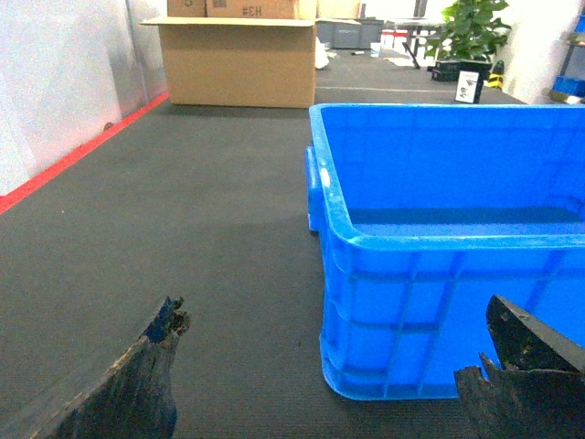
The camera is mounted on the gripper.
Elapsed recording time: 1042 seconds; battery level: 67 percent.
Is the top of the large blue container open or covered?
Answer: The top of the large blue container is open.
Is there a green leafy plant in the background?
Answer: Yes, a green leafy plant is visible in the background.
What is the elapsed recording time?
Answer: 1042 seconds
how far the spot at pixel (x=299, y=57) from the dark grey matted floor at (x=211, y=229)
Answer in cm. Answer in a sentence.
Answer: distance from the spot at pixel (x=299, y=57) to the dark grey matted floor at (x=211, y=229) is roughly 71.5 cm
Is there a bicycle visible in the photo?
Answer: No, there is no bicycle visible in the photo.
